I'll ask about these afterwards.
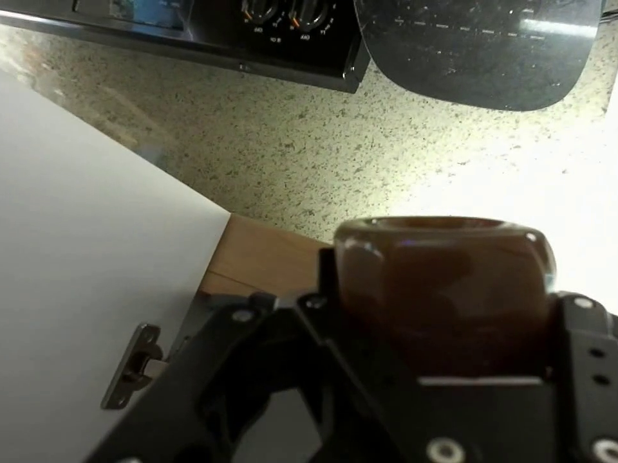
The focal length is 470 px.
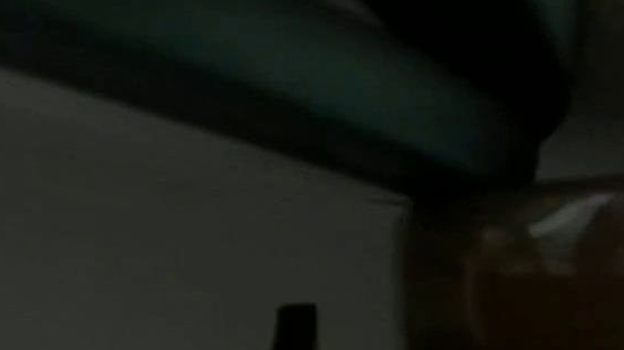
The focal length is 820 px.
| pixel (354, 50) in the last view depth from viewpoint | 11 cm. |
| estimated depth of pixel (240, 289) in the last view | 34 cm. |
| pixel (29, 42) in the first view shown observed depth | 98 cm. |
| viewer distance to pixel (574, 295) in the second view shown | 12 cm. |
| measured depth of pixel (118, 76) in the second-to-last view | 90 cm. |
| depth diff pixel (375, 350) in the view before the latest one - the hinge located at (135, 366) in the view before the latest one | -26 cm. |
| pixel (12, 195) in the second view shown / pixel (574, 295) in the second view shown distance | 28 cm. |
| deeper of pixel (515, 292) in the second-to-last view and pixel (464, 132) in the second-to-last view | Pixel (464, 132) in the second-to-last view. |
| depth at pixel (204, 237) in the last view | 35 cm. |
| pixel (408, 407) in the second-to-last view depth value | 8 cm. |
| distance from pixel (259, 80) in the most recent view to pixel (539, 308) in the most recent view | 6 cm. |
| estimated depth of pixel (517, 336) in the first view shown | 12 cm. |
